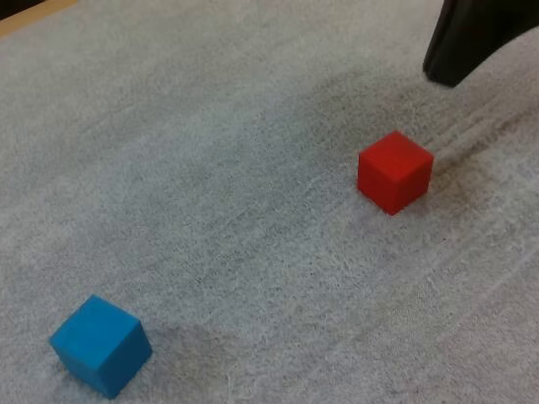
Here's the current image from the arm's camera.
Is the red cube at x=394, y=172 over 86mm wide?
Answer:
nope
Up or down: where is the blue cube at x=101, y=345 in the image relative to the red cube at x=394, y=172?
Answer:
down
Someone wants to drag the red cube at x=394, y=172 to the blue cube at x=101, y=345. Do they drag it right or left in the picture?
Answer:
left
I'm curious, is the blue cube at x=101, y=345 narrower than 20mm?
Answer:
nope
